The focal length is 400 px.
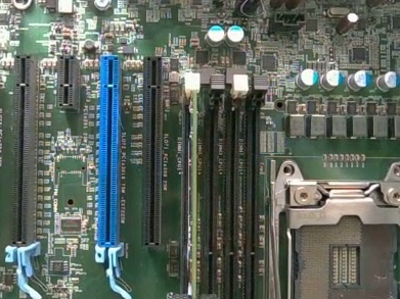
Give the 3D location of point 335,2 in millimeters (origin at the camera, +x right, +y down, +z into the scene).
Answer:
(68, -75, 209)

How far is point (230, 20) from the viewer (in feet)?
0.668

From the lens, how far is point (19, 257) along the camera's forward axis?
0.576 feet

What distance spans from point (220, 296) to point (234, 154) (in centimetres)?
6.9

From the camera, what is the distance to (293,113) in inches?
8.03

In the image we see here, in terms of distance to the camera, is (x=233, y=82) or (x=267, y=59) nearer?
(x=233, y=82)

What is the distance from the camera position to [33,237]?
18.5 centimetres

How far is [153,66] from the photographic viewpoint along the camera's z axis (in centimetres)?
19.2

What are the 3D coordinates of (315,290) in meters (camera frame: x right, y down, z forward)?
(0.056, 0.069, 0.198)

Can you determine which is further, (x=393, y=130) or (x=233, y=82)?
(x=393, y=130)

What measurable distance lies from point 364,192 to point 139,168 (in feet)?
0.363

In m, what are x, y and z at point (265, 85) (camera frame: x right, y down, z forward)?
(0.029, -0.029, 0.184)

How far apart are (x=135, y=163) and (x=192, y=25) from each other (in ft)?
0.243

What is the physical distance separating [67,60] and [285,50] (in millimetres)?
108

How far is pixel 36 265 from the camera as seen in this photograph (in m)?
0.188

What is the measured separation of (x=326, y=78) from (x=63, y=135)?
13.1 centimetres

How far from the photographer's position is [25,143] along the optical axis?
186 millimetres

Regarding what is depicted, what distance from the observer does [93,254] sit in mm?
191

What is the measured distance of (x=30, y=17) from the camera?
0.194m

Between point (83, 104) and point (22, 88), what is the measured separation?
1.15 inches
